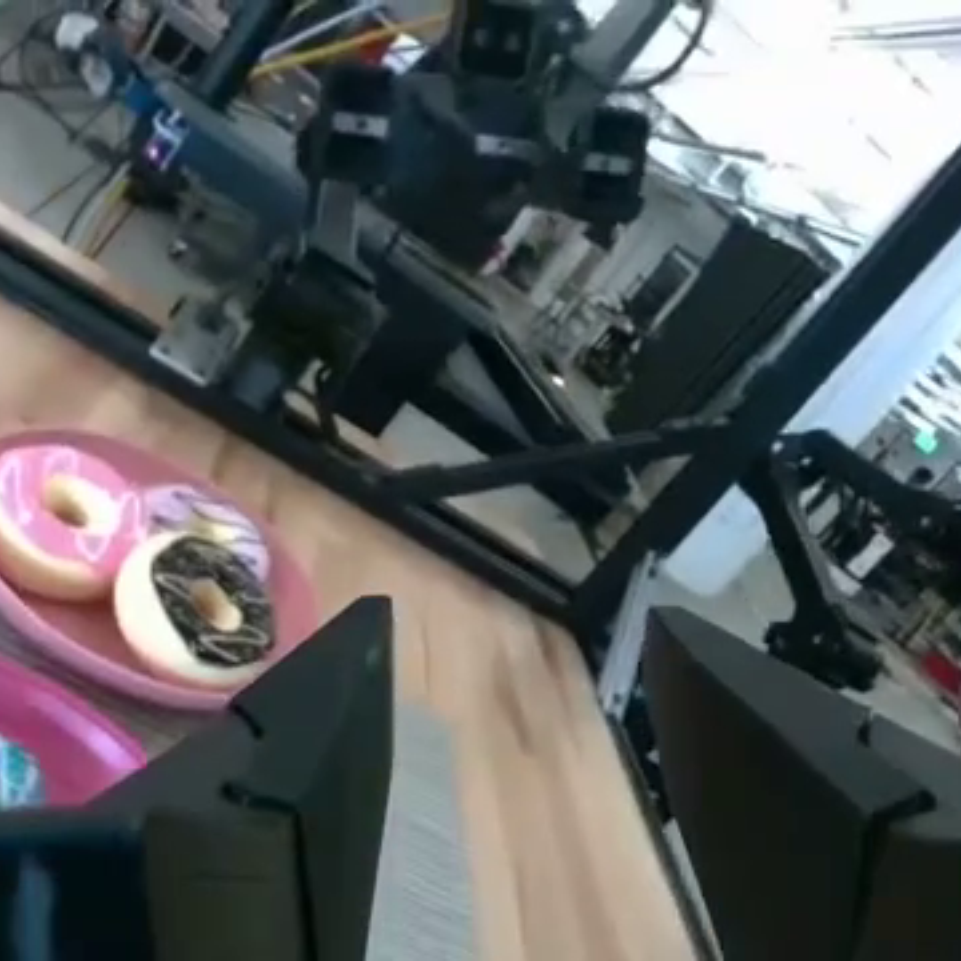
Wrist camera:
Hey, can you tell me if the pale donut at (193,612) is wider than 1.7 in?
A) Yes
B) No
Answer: A
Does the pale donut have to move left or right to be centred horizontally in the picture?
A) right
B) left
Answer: A
